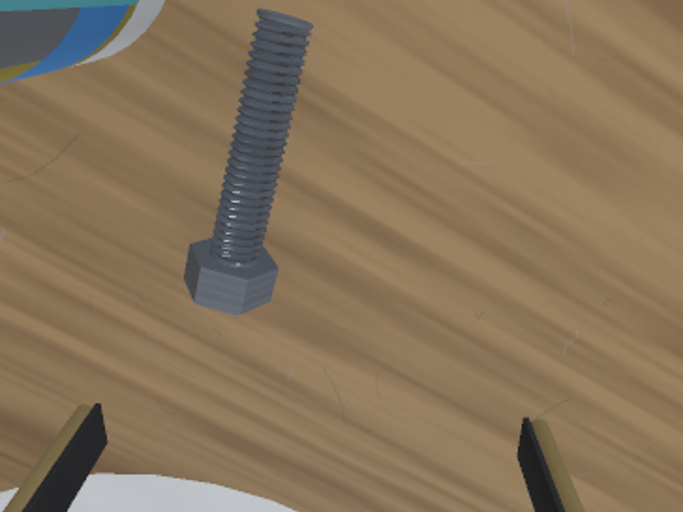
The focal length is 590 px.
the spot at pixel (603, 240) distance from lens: 14.0 cm.
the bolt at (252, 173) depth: 12.5 cm.
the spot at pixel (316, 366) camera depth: 16.1 cm.
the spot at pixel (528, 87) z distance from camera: 12.7 cm.
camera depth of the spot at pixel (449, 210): 14.0 cm.
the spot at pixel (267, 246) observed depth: 14.7 cm.
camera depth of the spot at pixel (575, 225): 13.9 cm.
